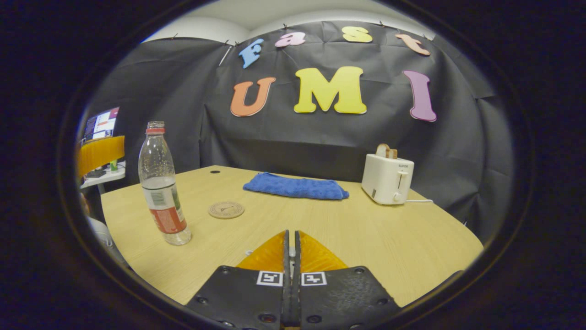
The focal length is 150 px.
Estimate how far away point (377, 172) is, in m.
0.42
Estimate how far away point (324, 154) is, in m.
0.66
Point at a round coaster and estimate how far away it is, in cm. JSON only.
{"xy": [225, 210], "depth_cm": 31.5}
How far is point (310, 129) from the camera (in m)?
0.67
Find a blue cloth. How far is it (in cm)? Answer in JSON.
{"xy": [306, 188], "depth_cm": 48.4}
